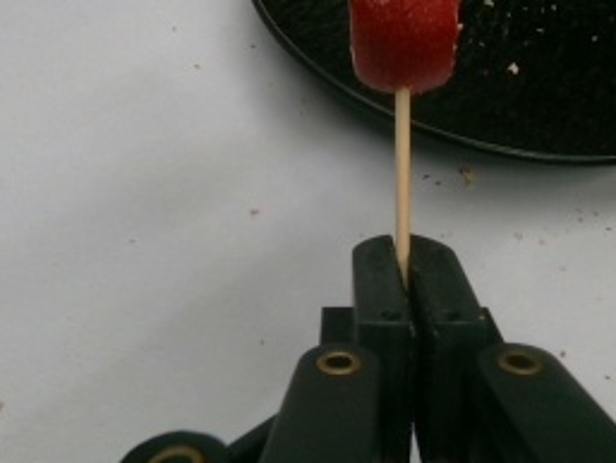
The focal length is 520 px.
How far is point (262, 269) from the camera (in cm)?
15.4
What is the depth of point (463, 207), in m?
0.170
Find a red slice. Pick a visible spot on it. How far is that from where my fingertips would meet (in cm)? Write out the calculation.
Where the fingertips would meet: pixel (390, 284), depth ~ 11.4 cm
Red slice: pixel (403, 1), depth ~ 8.5 cm
Forward = object depth - fingertip depth = 8.5 - 11.4 = -2.9 cm
Right of the fingertips ~ 0.0 cm
Down from the fingertips ~ -4.8 cm
Straight-line distance = sqrt(forward**2 + right**2 + down**2) = sqrt((-2.9)**2 + 0.0**2 + (-4.8)**2) = 5.6 cm
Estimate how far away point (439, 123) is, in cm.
15.7
